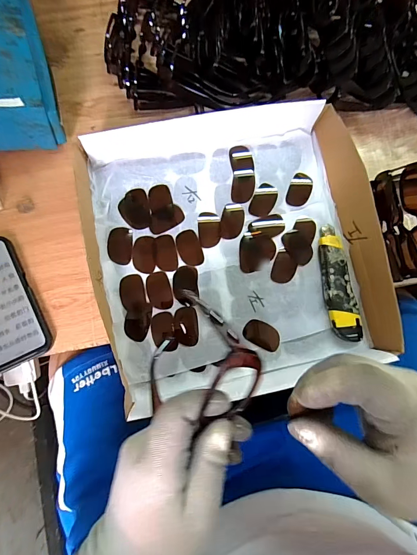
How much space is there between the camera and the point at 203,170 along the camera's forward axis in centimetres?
47.5

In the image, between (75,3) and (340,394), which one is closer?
(340,394)

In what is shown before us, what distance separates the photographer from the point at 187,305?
444 mm

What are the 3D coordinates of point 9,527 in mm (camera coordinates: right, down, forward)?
(-485, 610, 819)

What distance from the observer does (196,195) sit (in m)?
0.47

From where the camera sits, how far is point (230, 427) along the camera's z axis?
242 mm

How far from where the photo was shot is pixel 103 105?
49.4 cm

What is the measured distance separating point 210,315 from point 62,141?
0.31m

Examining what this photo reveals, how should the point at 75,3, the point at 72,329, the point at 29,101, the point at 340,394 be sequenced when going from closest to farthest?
the point at 340,394 < the point at 29,101 < the point at 72,329 < the point at 75,3

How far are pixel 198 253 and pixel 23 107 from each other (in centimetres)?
26.7

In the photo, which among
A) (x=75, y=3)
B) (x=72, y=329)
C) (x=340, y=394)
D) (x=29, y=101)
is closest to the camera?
(x=340, y=394)

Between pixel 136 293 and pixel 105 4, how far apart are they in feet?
1.50

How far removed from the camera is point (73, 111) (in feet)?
1.61

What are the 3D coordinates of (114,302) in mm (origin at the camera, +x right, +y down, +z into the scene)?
(-120, 32, 427)

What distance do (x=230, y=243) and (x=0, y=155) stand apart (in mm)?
348

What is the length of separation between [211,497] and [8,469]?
0.89 m

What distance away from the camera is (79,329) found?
0.45 meters

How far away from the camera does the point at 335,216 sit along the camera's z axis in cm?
47.5

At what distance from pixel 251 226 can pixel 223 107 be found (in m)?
0.17

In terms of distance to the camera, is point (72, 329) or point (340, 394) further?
point (72, 329)

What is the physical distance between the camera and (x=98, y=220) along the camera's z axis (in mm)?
441

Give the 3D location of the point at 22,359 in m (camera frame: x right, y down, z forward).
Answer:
(-0.236, 0.104, 0.427)
